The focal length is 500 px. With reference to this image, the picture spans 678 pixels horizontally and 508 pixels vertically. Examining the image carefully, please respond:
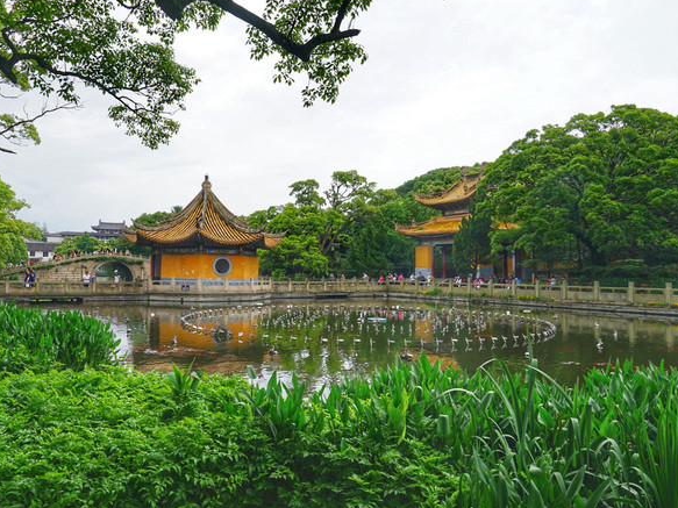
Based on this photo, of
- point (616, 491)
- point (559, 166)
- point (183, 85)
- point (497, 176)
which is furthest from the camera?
point (497, 176)

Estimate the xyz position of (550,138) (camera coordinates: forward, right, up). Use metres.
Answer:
(28.86, 11.93, 6.53)

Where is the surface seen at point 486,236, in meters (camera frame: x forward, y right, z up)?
(33.83, 9.77, 1.18)

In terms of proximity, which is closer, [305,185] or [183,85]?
[183,85]

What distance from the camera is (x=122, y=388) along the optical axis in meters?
4.75

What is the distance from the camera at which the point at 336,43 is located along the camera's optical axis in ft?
24.3

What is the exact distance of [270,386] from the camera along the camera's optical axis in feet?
11.5

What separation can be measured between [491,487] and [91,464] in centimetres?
222

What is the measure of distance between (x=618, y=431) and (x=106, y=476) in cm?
293

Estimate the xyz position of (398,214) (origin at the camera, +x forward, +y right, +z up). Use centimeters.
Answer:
(4396, 512, 347)

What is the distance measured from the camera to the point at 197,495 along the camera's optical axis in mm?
2918

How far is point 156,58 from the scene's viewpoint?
831 cm

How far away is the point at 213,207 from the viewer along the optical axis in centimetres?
3165

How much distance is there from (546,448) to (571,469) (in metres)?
0.15

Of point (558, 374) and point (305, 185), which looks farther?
point (305, 185)

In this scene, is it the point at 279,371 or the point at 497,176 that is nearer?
the point at 279,371

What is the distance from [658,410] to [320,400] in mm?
2178

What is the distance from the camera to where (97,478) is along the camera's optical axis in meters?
2.89

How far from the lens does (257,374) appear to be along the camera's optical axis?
9403 mm

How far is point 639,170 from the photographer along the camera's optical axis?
82.8 feet

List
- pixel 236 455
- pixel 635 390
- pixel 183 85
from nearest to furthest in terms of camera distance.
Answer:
pixel 236 455
pixel 635 390
pixel 183 85

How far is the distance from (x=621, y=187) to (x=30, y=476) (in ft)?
90.2

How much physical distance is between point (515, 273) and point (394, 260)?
1097 cm
